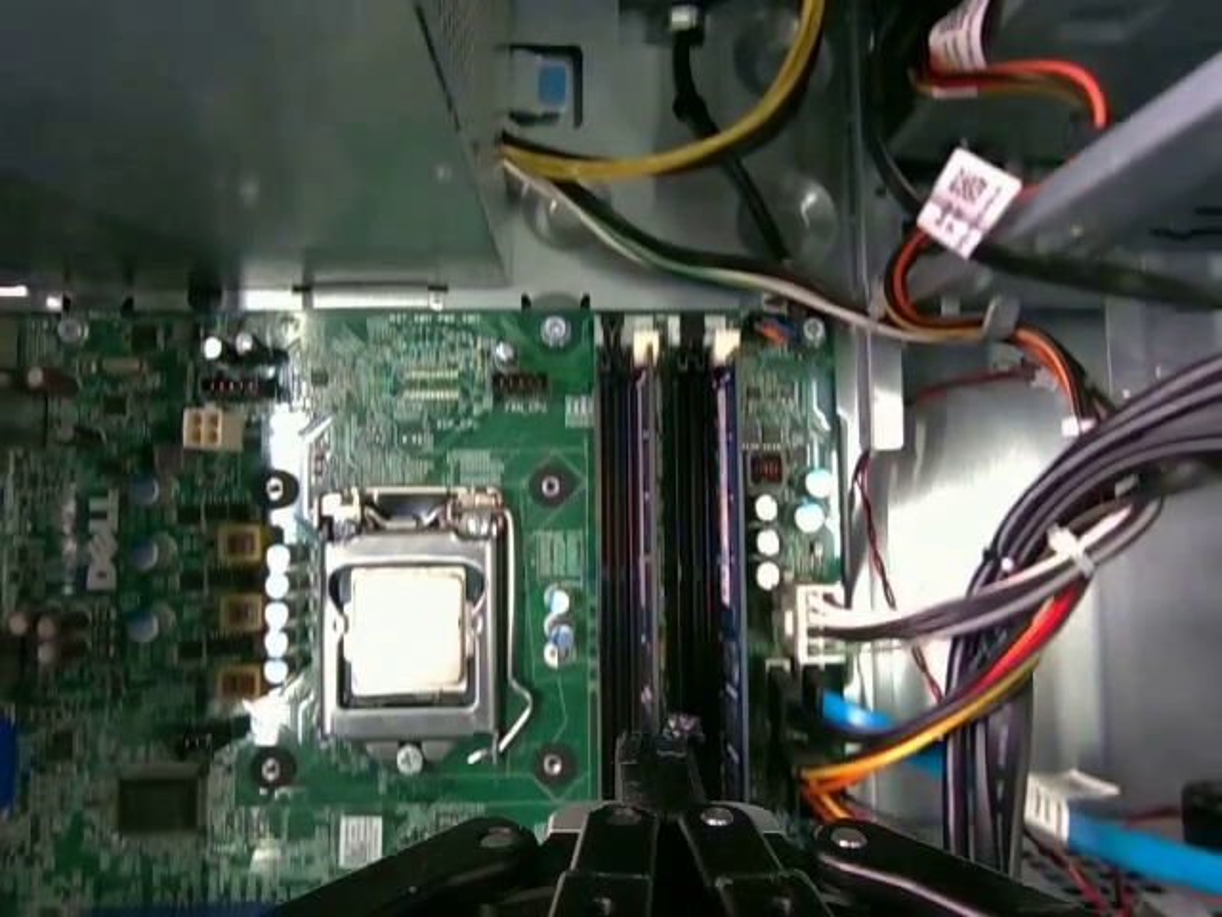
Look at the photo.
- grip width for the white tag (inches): 0.5
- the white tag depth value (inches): 5.5
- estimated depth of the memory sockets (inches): 8.1
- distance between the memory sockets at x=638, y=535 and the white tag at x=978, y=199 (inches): 4.4
